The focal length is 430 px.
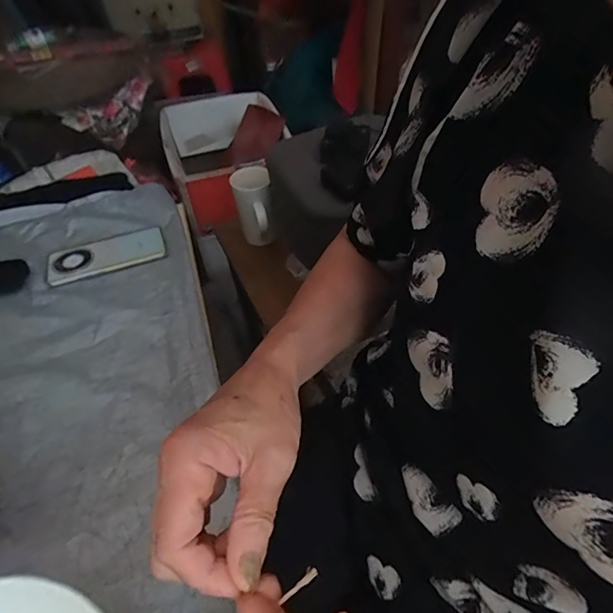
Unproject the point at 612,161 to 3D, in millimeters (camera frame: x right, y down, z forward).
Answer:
(126, -60, 177)

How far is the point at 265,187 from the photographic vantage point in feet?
2.689

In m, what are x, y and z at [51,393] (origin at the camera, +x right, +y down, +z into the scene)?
(-0.273, 0.093, 0.457)

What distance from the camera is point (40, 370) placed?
478mm

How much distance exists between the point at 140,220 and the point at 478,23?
56.7 centimetres

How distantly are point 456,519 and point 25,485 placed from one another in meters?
0.370

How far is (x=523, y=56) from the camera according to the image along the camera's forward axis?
21.6cm

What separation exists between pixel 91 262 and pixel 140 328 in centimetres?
15.2

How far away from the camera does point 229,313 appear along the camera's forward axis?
120.0cm

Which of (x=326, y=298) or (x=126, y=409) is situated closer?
(x=326, y=298)

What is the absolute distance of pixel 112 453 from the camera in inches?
16.02

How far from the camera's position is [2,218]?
2.368 ft

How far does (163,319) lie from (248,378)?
30.5 cm

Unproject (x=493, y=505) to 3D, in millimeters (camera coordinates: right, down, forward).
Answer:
(114, 121, 260)

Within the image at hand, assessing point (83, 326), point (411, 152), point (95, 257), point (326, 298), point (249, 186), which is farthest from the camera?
point (249, 186)

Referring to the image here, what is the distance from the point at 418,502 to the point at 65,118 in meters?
1.329

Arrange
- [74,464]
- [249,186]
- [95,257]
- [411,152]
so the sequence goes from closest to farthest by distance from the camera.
[411,152] < [74,464] < [95,257] < [249,186]

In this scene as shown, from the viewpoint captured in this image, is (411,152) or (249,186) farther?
(249,186)

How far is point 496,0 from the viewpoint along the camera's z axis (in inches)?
8.87

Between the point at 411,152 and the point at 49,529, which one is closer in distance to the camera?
the point at 411,152

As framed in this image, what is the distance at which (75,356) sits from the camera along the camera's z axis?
0.492 metres

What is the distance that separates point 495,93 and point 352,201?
40.7 cm

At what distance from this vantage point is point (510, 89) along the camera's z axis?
0.226m
